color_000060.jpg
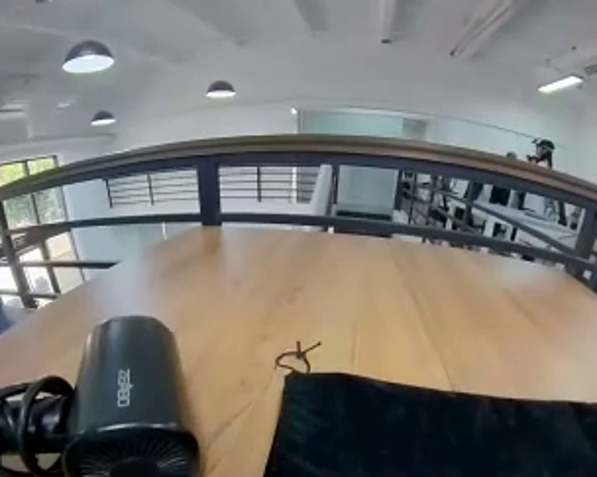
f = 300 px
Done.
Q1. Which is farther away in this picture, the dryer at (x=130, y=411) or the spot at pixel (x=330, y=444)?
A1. the spot at pixel (x=330, y=444)

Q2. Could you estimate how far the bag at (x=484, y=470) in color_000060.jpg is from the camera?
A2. approximately 126 mm

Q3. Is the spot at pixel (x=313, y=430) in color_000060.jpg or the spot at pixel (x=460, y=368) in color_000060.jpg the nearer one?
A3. the spot at pixel (x=313, y=430) in color_000060.jpg

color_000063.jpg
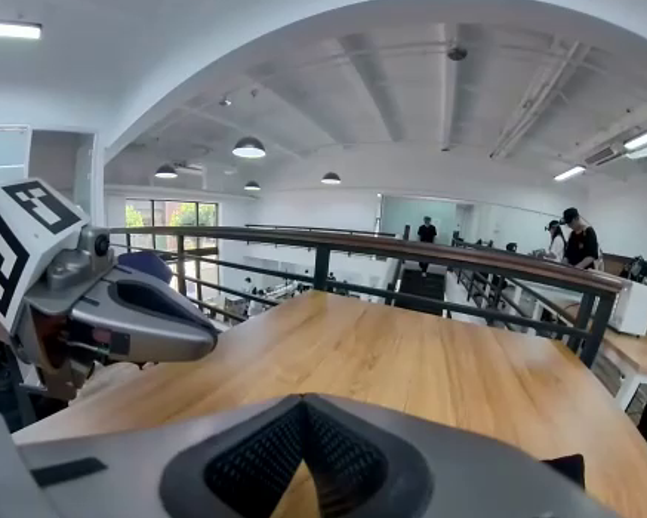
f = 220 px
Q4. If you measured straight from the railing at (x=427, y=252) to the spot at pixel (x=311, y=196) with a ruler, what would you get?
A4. approximately 6339 mm

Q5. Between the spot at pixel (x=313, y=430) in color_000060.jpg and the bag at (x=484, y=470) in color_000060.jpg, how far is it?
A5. approximately 113 mm

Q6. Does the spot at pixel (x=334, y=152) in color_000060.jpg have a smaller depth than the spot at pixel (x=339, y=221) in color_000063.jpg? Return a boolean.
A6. true

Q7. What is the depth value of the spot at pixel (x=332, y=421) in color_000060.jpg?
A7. approximately 163 mm

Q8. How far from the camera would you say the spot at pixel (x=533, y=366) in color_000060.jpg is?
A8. approximately 243 mm

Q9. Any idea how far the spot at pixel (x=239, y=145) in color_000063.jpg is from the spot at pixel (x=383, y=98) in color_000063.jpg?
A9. approximately 2987 mm

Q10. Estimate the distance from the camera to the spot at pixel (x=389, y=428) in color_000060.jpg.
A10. approximately 157 mm

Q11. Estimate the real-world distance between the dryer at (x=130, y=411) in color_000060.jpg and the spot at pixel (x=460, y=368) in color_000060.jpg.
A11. approximately 272 mm

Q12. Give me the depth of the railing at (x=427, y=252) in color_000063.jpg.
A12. approximately 821 mm

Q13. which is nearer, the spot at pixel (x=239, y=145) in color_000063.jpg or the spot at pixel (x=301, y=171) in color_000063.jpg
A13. the spot at pixel (x=239, y=145) in color_000063.jpg

